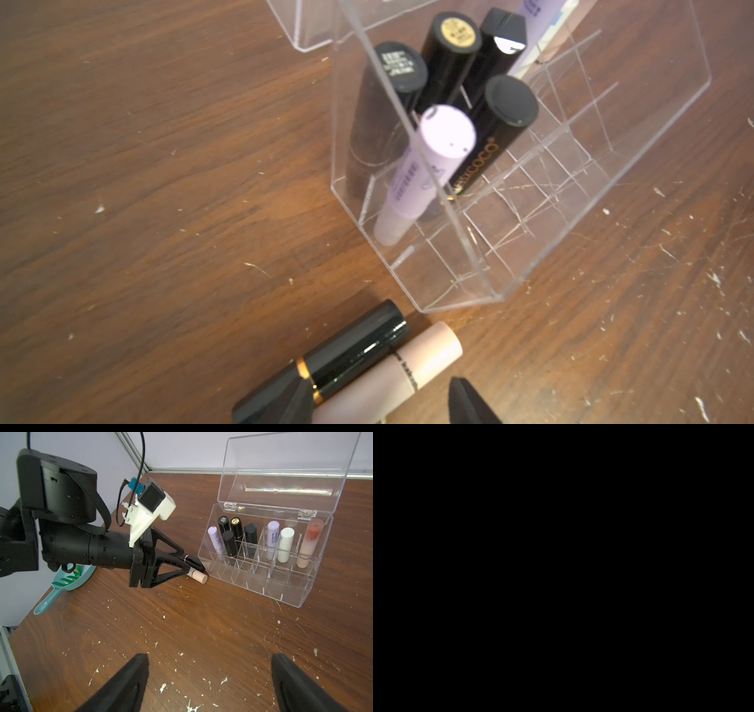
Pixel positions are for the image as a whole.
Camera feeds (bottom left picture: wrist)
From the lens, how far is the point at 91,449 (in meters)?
0.583

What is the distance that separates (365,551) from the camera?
23.9 centimetres

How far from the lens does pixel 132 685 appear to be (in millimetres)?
78

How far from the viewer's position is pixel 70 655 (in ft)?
1.295

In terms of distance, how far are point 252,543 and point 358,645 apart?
200mm

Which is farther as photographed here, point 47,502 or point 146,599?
point 146,599

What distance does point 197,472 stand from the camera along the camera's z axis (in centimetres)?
55.7

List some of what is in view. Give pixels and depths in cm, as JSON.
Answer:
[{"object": "table", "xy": [189, 626], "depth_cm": 30.6}]

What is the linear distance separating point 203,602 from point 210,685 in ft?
0.430

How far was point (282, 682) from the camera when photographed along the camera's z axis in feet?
0.253

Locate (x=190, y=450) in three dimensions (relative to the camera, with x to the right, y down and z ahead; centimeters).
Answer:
(1.8, -36.6, 50.9)

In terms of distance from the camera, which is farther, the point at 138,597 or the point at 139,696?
the point at 138,597

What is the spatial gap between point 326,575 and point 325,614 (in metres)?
0.066

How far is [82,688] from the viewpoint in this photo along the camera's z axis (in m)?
0.341

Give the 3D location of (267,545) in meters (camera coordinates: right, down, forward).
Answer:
(0.143, -0.043, 0.261)

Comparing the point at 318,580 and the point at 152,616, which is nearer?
the point at 318,580

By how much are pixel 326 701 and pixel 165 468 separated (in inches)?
29.69

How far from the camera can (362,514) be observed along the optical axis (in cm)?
26.9
